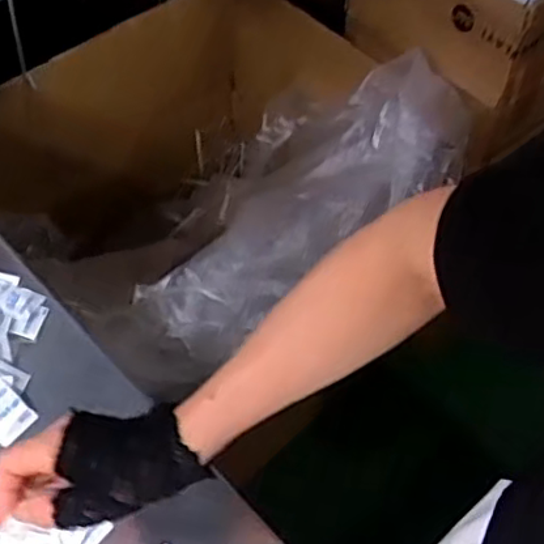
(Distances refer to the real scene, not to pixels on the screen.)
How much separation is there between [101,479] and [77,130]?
2.763 feet

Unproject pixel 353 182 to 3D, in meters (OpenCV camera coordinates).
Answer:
(0.102, -0.112, 0.951)

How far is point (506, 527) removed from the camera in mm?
496

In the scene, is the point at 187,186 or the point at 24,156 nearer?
the point at 24,156

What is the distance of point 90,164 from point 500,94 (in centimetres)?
65.8

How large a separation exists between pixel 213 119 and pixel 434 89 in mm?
554

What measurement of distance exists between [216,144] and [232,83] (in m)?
0.151

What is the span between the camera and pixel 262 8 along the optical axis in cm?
113.9

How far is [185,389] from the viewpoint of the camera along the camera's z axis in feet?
2.591

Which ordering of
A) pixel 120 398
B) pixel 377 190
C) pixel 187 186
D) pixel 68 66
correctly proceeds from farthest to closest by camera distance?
pixel 187 186
pixel 68 66
pixel 377 190
pixel 120 398

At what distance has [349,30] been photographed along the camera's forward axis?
3.487 ft

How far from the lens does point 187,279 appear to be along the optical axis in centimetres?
84.3

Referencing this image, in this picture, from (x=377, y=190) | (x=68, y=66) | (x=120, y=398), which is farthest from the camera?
(x=68, y=66)

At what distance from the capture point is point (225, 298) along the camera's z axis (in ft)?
2.688

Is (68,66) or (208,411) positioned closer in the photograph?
(208,411)

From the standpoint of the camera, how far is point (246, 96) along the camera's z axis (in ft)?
4.485

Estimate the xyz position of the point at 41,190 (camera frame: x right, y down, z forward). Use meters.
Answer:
(-0.362, -0.128, 1.192)

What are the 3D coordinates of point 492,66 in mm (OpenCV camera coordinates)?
(268, -251, 923)

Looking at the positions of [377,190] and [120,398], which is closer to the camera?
[120,398]

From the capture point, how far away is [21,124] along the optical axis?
111.1 cm

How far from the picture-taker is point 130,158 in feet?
4.283

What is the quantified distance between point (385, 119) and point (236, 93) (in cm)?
47.0

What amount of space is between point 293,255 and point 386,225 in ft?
1.427
